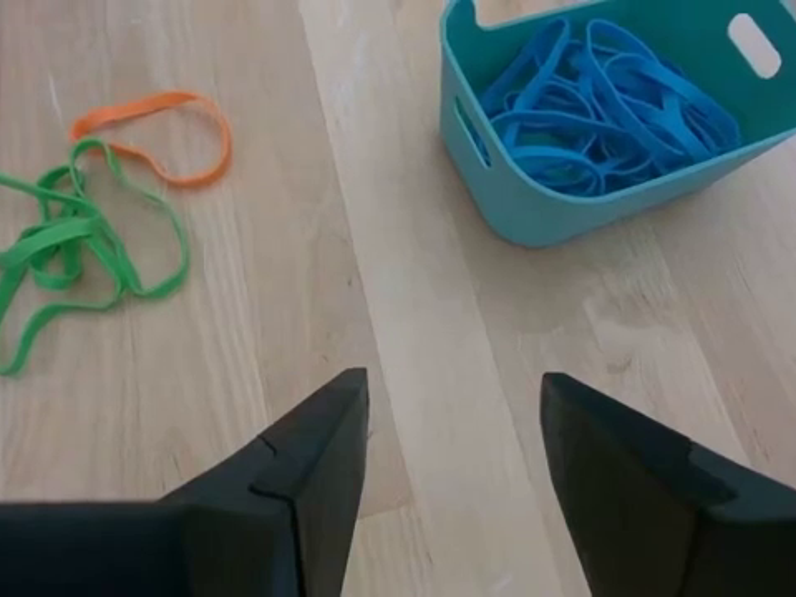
<question>What is the separation between the fingertips and the teal basket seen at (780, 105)? Measure in millimeters.</question>
<answer>Approx. 226 mm</answer>
